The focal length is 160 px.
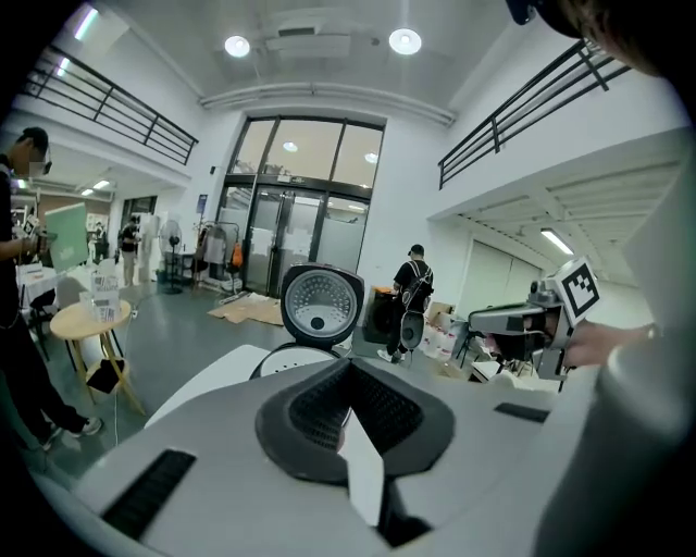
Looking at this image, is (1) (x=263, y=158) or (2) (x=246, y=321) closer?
(2) (x=246, y=321)

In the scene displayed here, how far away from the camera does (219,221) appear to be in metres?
3.141

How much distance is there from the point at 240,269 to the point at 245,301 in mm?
847

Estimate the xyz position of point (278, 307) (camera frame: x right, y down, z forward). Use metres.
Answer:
(-1.393, 0.597, 3.060)

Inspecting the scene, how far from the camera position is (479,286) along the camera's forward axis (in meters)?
3.257

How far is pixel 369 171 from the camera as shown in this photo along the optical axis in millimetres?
3140

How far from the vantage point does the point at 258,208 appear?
3.179 metres

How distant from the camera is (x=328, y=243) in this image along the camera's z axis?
3348 mm

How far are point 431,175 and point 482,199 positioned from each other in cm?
166.5

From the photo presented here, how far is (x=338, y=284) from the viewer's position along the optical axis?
0.503 meters

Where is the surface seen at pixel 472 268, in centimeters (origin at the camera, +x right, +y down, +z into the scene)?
(278.1, -20.3, 320.8)

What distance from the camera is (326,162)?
3.108 m

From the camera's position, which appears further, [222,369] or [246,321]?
[246,321]

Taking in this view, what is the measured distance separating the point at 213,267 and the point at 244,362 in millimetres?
3894

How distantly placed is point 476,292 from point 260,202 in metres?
5.306

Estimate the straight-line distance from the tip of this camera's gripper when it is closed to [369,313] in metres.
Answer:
2.514

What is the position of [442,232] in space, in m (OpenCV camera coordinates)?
(1.918, -0.933, 3.084)

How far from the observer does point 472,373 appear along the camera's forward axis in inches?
51.75

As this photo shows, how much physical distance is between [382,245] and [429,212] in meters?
1.182

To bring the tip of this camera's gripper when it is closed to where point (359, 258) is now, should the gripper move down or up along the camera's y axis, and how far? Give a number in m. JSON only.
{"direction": "up", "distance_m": 0.422}

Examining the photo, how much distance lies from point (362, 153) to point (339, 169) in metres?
0.632

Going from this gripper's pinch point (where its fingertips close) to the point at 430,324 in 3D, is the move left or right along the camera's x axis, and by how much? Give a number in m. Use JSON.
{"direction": "right", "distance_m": 1.420}

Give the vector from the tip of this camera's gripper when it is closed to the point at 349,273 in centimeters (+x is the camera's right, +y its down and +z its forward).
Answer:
(-0.8, -6.4, 38.5)

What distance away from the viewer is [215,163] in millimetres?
2681

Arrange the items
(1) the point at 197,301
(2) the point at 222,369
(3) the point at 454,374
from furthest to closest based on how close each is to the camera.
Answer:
(1) the point at 197,301
(3) the point at 454,374
(2) the point at 222,369

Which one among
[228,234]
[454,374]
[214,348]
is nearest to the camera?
[214,348]

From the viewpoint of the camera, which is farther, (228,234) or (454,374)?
(228,234)
